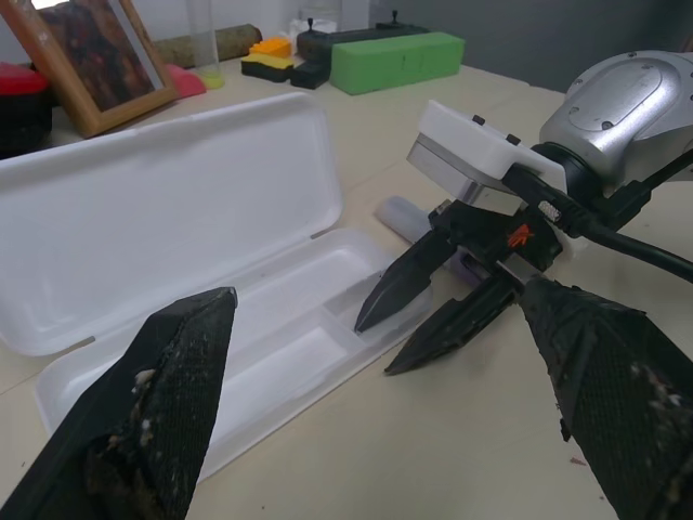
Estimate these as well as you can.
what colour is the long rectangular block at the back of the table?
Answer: the block is green.
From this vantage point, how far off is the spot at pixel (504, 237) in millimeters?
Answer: 194 millimeters.
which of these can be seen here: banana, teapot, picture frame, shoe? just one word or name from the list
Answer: frame
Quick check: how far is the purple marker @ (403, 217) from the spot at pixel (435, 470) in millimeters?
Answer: 187 millimeters.
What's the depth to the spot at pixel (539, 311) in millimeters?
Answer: 94 millimeters.
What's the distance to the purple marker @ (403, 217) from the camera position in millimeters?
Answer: 326 millimeters.
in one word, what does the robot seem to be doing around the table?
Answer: packing
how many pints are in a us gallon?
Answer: eight pints
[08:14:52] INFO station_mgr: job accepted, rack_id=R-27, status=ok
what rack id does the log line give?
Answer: the rack id is R-27.
